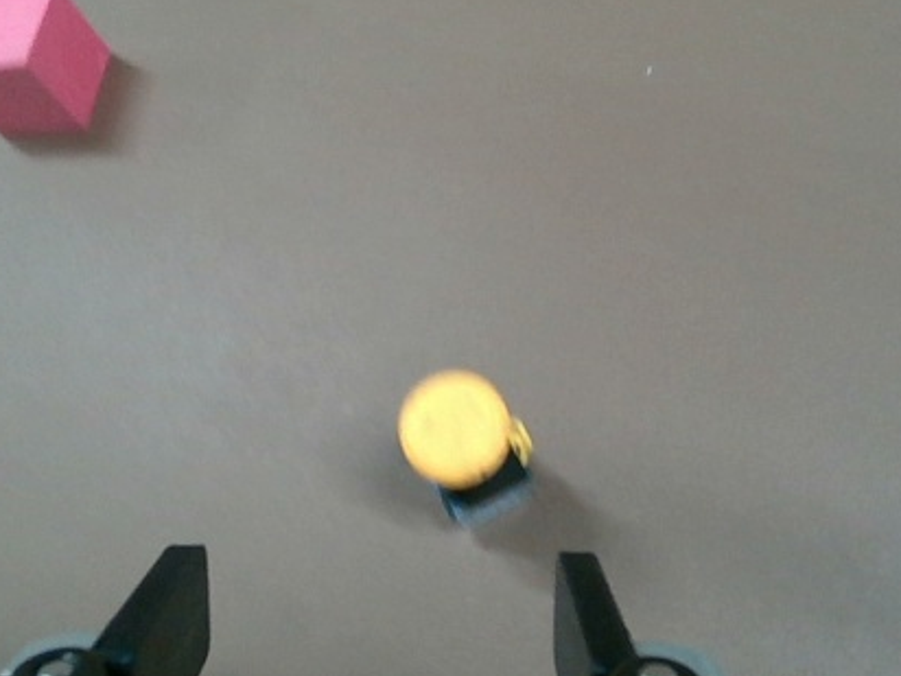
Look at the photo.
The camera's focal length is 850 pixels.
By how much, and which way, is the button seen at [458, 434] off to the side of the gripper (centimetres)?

Right by 1.9 centimetres

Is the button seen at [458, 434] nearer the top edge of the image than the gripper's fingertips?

Yes

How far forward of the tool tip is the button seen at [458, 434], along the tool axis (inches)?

4.9 inches

